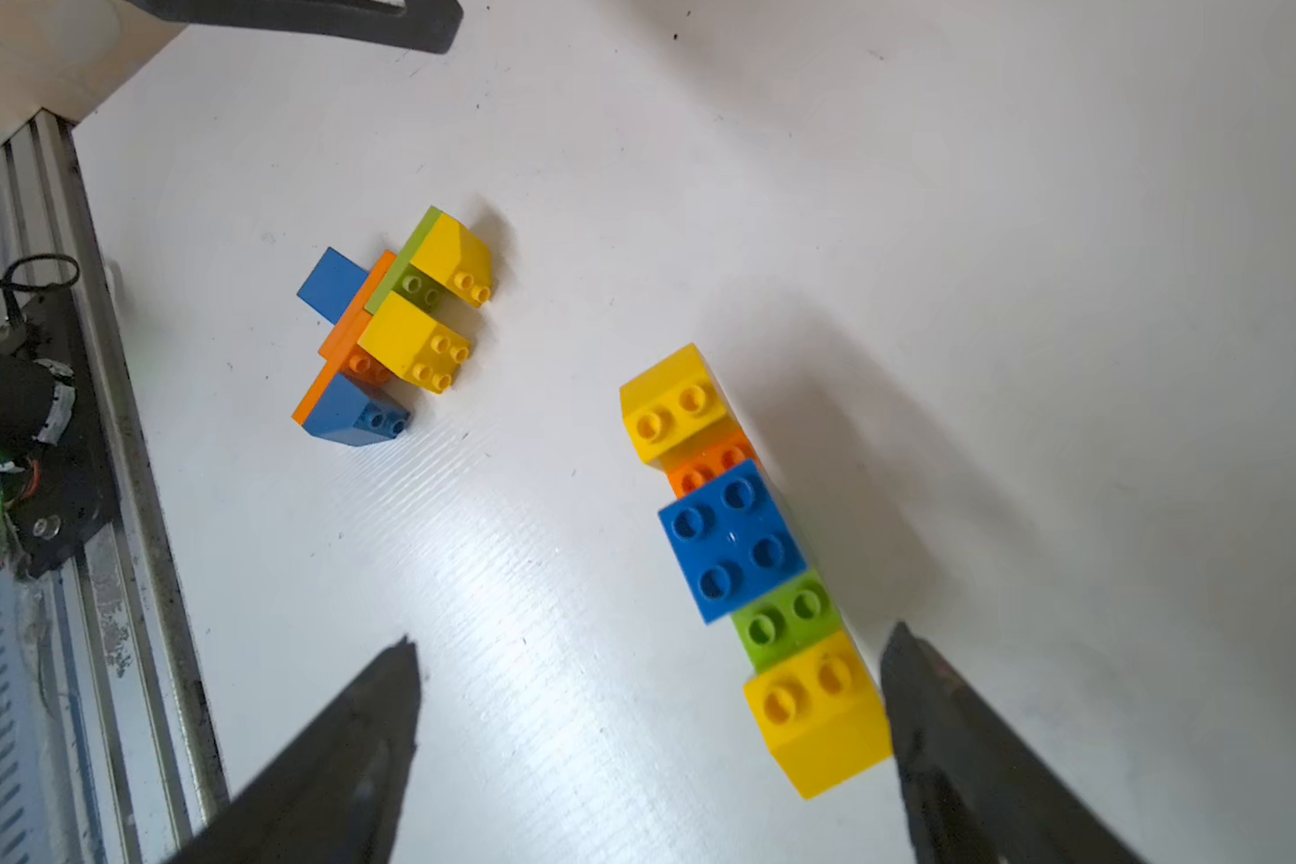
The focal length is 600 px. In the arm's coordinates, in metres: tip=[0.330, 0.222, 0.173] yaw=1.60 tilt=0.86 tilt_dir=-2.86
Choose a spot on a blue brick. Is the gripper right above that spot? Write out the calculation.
Blue brick: pixel (726, 526)
Where the gripper would land: (754, 625)
Offset right in the picture ≈ 0.004 m
Offset up in the picture ≈ 0.028 m
Picture right, in the arm's axes = (cos(yaw), sin(yaw)) = (cos(1.60), sin(1.60)) = (-0.029, 1.000)
Picture up, in the arm's axes = (-sin(yaw), cos(yaw)) = (-1.000, -0.029)
Move = offset right * picture right + offset up * picture up = 0.004 * (-0.029, 1.000) + 0.028 * (-1.000, -0.029) = (-0.028, 0.003) m
Target = tip + move = (0.330, 0.222) + (-0.028, 0.003) = (0.302, 0.225) m
Length of the move = sqrt((-0.028)^2 + 0.003^2) = 0.028 m
Lined up (within 0.02 m)? 0.028 >= 0.02, so no
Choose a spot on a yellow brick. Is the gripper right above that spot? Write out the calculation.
Yellow brick: pixel (815, 700)
Where the gripper would land: (754, 625)
Offset right in the picture ≈ 0.024 m
Offset up in the picture ≈ -0.013 m
Picture right, in the arm's axes = (cos(yaw), sin(yaw)) = (cos(1.60), sin(1.60)) = (-0.029, 1.000)
Picture up, in the arm's axes = (-sin(yaw), cos(yaw)) = (-1.000, -0.029)
Move = offset right * picture right + offset up * picture up = 0.024 * (-0.029, 1.000) + (-0.013) * (-1.000, -0.029) = (0.012, 0.024) m
Target = tip + move = (0.330, 0.222) + (0.012, 0.024) = (0.342, 0.246) m
Length of the move = sqrt(0.012^2 + 0.024^2) = 0.027 m
Lined up (within 0.02 m)? 0.027 >= 0.02, so no
